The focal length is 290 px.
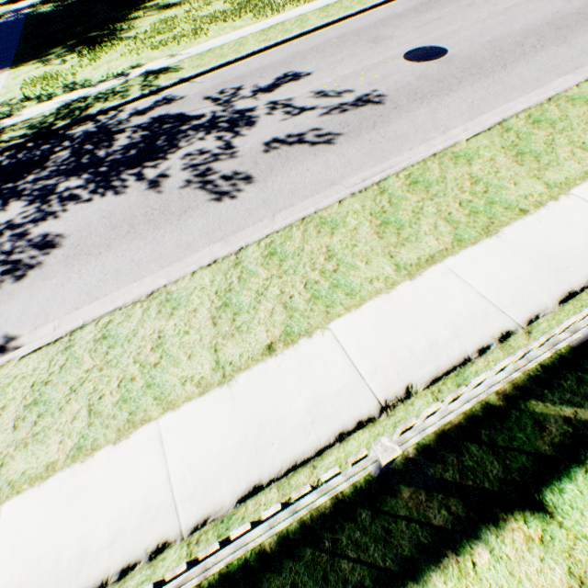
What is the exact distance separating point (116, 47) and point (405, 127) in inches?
668

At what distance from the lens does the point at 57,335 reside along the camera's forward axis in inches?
171

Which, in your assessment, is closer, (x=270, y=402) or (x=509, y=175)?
(x=270, y=402)

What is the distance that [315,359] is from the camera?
11.2 ft

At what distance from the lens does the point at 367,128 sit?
6.34m

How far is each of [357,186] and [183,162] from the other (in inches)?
170

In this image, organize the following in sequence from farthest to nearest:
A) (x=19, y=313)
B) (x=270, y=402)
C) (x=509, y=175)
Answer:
(x=19, y=313) > (x=509, y=175) > (x=270, y=402)

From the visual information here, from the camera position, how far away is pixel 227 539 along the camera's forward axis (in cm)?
175

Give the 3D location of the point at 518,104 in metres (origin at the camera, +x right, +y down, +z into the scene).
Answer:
(4.50, -3.80, 5.89)

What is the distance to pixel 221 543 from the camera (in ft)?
5.47

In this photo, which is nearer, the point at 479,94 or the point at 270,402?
the point at 270,402

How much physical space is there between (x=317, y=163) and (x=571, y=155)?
4110 millimetres

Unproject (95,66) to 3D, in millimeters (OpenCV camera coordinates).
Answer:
(-9208, -10526, 13609)

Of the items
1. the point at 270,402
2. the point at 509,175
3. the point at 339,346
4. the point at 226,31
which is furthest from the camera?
the point at 226,31

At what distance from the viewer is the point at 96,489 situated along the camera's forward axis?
3.04 m

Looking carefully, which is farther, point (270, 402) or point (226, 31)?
point (226, 31)

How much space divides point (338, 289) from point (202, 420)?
2.27 m

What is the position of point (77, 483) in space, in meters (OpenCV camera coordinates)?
(-2.28, 2.00, 3.10)

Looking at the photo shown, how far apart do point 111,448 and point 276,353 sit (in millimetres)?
2077

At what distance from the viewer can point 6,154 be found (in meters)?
9.20

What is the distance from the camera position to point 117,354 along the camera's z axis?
3.96 metres

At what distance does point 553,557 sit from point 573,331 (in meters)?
1.77

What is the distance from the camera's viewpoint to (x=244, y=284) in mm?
4270
